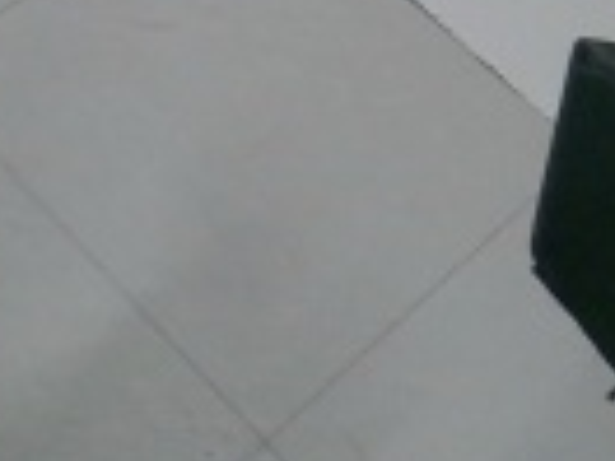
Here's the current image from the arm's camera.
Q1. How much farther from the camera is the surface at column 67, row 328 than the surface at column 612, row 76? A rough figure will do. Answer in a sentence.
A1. I'd say 6 centimeters.

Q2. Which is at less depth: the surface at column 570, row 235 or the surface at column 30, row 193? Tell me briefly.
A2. The surface at column 570, row 235, I think.

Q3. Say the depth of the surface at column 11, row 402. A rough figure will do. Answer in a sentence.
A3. The camera is 15 centimeters from the surface at column 11, row 402.

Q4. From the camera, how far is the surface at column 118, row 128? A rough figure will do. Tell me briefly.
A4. Looks like 18 centimeters.

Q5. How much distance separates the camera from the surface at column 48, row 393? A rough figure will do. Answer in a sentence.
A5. I'd estimate 15 centimeters.

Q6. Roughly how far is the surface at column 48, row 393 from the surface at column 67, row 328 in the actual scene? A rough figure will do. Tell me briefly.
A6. About 1 centimeter, straight-line.

